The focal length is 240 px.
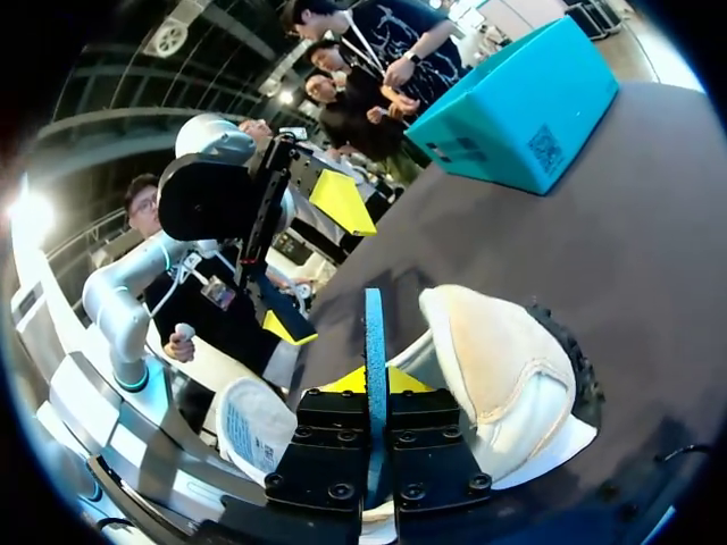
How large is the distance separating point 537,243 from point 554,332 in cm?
15.5

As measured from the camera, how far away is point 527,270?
190 mm

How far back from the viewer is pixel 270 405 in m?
0.115

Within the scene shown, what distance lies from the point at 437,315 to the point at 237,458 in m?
0.099

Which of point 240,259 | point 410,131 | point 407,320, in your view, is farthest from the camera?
point 410,131

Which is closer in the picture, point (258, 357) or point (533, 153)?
point (533, 153)

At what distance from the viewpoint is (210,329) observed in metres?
0.703

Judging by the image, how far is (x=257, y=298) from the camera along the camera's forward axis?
0.172 m

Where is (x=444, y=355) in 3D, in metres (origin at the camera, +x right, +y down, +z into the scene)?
(0.019, 0.022, 0.066)

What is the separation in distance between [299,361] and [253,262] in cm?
51.1

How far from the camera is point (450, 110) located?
0.714ft

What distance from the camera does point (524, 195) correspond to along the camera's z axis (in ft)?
0.810

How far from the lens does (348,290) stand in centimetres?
62.3

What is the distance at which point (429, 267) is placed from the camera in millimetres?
344

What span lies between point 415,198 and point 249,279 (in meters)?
0.536

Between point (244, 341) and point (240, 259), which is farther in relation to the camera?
point (244, 341)

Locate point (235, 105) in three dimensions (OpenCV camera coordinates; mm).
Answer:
(-3469, -4205, 3825)
